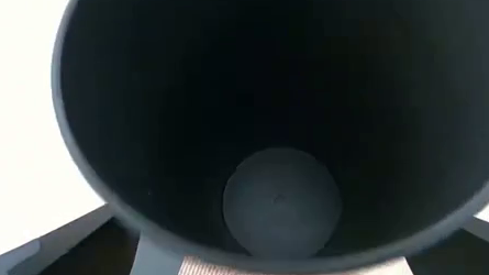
Q: Would the hand remain short of the dark cup following a 5 cm forward move along its axis?
A: No
Q: For alignment with the dark cup, how much vertical motion in the tool frame does the gripper need?
A: Around 3.3 cm up, I think.
Q: How far should you strafe to line up with the dark cup?
A: Should be 1.2 cm right.
